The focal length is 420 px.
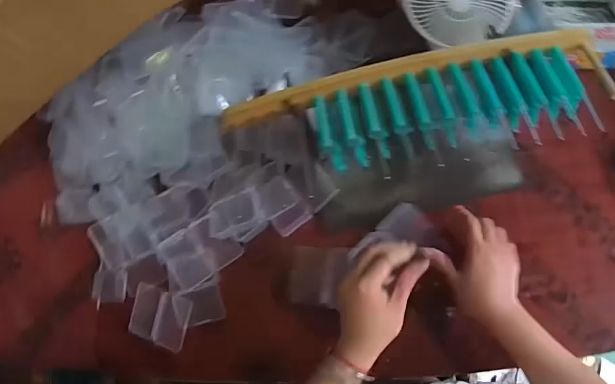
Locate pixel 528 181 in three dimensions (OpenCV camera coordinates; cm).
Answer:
(31.0, -2.0, 53.6)

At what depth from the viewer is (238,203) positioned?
62.0 cm

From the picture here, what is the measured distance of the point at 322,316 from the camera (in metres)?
0.568

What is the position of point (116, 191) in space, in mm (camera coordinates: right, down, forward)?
(-312, -6, 639)

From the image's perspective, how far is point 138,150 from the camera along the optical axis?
59.0 centimetres

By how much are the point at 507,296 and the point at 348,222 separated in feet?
0.777

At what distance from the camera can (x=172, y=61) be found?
55.4cm

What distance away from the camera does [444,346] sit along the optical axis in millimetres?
486

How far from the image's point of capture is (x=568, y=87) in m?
0.421

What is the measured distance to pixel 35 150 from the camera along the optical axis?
0.570m

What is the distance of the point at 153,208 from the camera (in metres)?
0.646

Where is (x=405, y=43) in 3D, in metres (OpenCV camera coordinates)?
(0.170, -0.269, 0.706)

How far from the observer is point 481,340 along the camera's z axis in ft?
1.519

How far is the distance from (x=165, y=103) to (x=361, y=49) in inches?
13.32
